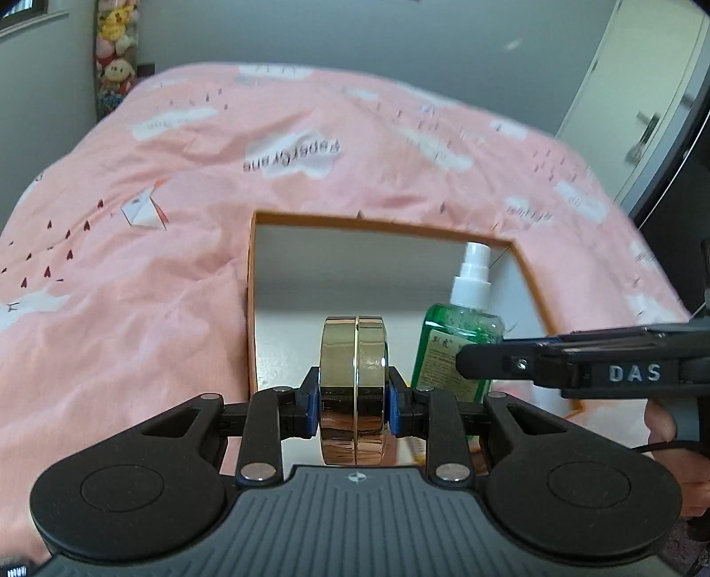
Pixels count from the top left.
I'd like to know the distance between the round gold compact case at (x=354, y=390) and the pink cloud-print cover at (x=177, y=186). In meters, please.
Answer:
about 0.391 m
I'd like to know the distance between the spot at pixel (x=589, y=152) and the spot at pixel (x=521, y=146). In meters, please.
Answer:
about 1.537 m
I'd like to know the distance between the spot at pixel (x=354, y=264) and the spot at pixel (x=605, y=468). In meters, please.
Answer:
about 0.317 m
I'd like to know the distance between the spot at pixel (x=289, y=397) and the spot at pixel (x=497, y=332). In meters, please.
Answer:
about 0.119 m
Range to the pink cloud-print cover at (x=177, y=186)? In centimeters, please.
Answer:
about 37.6 cm
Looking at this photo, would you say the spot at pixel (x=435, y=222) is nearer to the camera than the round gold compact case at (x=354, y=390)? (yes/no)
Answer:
no
